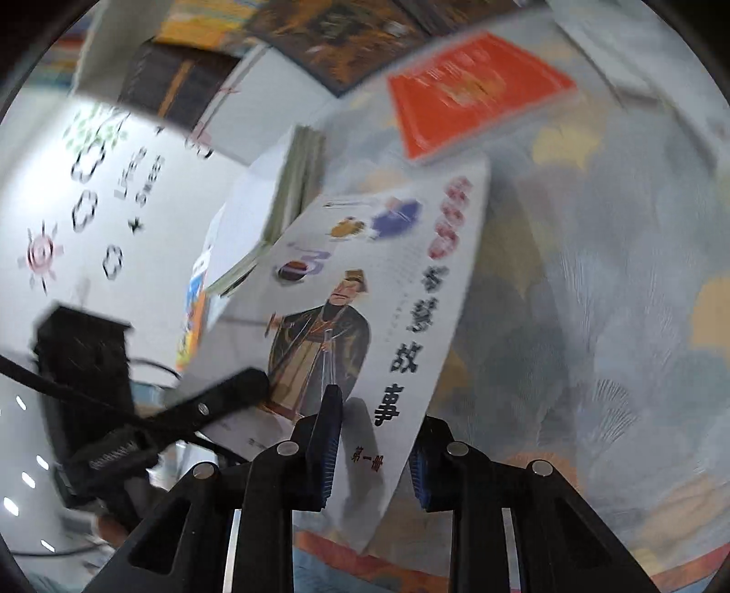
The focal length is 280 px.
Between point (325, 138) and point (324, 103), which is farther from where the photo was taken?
point (324, 103)

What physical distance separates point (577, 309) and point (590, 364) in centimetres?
2.8

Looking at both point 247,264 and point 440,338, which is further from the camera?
point 247,264

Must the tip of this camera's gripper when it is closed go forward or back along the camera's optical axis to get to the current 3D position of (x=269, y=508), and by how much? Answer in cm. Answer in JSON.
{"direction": "back", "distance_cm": 7.2}

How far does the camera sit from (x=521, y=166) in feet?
0.476

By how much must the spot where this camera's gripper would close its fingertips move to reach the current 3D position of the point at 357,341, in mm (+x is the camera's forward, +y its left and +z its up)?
(29, 7, 26)

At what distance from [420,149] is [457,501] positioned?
0.243m

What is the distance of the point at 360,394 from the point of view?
13.7cm

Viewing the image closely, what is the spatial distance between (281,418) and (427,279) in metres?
0.112

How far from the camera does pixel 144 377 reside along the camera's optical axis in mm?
1130

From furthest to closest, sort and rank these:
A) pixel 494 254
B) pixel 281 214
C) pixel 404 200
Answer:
pixel 281 214 → pixel 404 200 → pixel 494 254

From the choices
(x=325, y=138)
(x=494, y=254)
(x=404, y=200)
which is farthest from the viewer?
(x=325, y=138)

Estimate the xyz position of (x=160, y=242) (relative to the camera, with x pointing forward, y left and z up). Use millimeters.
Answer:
(1261, 1210, 466)

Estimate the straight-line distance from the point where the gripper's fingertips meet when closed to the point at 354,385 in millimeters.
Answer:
16

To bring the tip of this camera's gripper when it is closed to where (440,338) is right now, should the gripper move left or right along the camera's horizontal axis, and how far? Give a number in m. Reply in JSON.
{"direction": "right", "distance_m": 0.035}

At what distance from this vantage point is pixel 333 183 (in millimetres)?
281

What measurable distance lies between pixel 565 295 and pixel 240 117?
0.608 m

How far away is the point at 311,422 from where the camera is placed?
0.336 feet

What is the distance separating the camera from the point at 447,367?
158 mm

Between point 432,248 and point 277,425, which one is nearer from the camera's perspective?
point 277,425

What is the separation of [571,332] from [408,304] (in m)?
0.092

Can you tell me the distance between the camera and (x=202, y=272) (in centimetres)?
55.2

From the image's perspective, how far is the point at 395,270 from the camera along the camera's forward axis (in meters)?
0.175

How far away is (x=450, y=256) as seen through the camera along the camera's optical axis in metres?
0.156

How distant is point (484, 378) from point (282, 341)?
0.120m

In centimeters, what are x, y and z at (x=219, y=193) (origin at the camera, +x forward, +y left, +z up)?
(160.7, 103.5, 89.9)

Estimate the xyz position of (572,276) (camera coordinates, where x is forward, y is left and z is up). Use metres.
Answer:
(0.118, -0.108, 0.025)
